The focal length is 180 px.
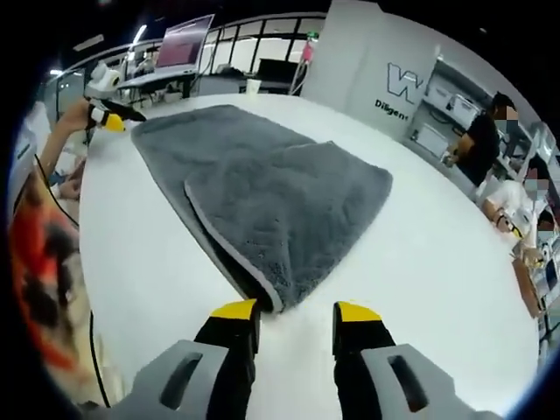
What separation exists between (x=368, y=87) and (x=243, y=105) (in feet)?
7.79

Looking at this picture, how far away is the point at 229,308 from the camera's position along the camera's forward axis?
0.294 ft

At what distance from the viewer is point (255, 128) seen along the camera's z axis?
14.76 inches

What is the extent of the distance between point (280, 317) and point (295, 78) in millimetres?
3063

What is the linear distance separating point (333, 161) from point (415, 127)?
7.599 ft

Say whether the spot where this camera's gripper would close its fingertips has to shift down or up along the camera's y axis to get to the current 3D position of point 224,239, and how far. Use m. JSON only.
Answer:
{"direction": "up", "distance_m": 0.037}

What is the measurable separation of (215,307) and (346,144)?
0.48 m

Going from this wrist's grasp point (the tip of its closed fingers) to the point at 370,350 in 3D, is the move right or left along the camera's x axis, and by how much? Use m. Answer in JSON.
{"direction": "right", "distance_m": 0.021}

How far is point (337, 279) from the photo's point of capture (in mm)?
162

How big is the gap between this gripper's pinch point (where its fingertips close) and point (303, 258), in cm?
4.2

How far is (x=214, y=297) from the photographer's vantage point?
0.12 metres

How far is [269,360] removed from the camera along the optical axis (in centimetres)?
9.9

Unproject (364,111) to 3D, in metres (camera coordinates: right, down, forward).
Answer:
(1.070, -1.548, 2.198)

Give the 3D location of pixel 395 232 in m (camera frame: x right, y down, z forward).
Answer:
(0.153, 0.020, 0.238)

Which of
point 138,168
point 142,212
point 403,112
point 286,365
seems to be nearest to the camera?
point 286,365

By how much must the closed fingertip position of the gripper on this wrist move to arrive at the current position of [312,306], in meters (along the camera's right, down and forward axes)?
(0.007, 0.016, 0.010)

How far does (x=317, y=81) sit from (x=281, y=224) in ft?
9.51

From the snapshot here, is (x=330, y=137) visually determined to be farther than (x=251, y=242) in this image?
Yes

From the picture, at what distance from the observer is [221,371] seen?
4.7 cm

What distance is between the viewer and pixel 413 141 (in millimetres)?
1675

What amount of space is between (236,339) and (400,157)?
2.379 feet

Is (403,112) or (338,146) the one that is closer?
(338,146)

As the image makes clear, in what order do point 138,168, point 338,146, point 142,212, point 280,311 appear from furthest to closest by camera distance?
point 338,146 > point 138,168 > point 142,212 > point 280,311

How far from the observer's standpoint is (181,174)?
0.21 metres

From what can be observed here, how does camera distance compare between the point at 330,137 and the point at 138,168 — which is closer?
the point at 138,168

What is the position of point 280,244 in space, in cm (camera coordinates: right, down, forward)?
(-0.9, 2.4, 16.9)

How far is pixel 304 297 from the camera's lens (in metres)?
0.14
